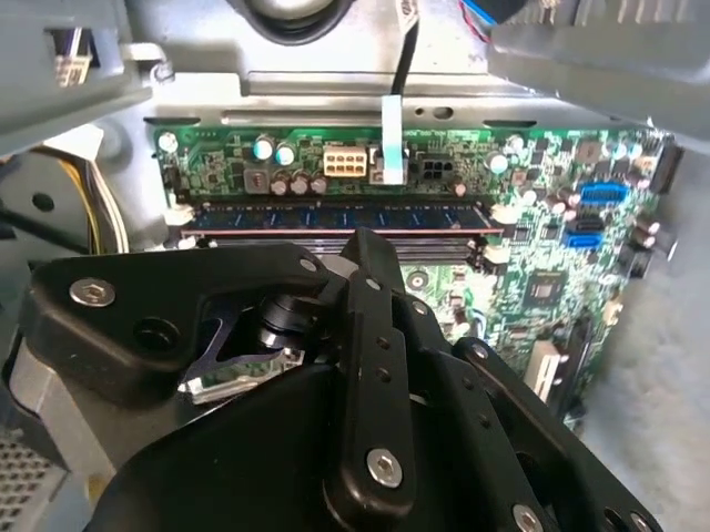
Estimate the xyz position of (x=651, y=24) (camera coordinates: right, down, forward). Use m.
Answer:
(0.064, -0.052, 0.093)

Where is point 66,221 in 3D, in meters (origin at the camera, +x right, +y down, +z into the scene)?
(-0.146, -0.023, 0.221)

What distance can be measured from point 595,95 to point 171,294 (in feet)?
0.382

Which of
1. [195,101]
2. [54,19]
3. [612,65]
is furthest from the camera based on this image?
[195,101]

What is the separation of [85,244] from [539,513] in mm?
238

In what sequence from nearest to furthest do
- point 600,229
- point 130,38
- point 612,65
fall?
1. point 612,65
2. point 130,38
3. point 600,229

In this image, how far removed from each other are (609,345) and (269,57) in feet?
0.816

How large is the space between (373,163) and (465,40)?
0.069 meters

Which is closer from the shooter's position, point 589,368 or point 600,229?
point 600,229

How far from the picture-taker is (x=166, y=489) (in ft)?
0.176

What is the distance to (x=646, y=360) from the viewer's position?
0.235m

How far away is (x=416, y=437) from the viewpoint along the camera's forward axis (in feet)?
0.259

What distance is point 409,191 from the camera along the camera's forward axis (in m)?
0.211

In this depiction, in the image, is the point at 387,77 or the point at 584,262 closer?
the point at 387,77

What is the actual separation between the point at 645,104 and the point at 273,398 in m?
0.101

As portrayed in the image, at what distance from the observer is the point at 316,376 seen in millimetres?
85

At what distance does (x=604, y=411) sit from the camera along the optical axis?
0.272 meters

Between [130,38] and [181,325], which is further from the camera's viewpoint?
[130,38]

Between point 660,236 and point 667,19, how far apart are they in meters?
0.162

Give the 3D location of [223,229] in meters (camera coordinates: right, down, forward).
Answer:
(-0.056, -0.015, 0.188)

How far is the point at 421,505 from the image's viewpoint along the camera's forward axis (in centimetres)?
6.5

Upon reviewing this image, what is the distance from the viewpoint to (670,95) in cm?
9.0

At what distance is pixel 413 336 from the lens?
0.109m
